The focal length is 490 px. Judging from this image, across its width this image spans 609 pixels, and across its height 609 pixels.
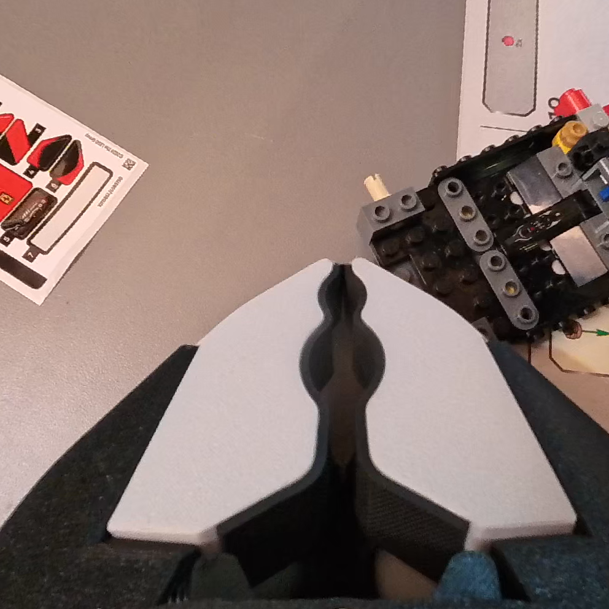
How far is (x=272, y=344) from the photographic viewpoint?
0.098 m

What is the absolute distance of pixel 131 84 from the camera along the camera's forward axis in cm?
16.7

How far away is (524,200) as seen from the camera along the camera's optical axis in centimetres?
14.0

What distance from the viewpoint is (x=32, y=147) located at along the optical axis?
0.537ft

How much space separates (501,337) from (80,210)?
13.1 centimetres

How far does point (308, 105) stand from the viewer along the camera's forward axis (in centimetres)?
16.1

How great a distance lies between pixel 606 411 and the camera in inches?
5.11

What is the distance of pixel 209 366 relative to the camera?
3.68 inches

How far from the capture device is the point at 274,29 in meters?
0.168

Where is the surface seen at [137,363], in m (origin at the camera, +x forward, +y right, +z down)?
(0.146, -0.047, 0.017)

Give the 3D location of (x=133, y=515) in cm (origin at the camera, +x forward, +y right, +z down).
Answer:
(6.9, -2.2, 2.8)

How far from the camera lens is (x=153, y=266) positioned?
152mm

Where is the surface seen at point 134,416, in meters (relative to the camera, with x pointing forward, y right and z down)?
(0.084, -0.027, 0.018)

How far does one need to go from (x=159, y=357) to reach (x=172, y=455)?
72mm
